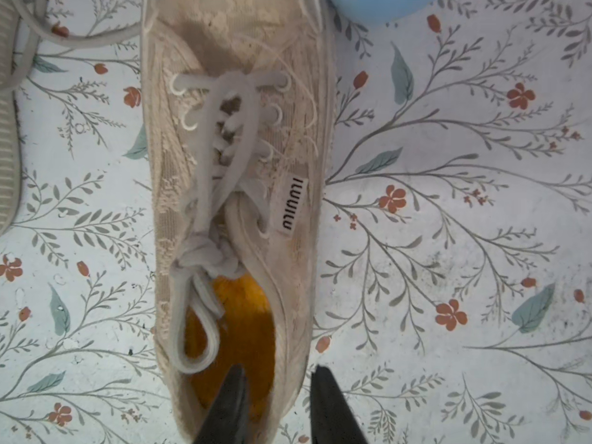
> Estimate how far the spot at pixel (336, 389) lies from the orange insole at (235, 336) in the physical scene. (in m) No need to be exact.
It comes to 0.06 m.
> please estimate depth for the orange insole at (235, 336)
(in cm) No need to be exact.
The camera is 14 cm from the orange insole at (235, 336).
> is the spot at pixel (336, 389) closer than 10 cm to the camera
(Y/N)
Y.
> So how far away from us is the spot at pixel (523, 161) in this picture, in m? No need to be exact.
It's about 0.20 m away.
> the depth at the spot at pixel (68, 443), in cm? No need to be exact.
The spot at pixel (68, 443) sits about 21 cm away.
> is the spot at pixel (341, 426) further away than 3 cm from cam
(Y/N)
Y.
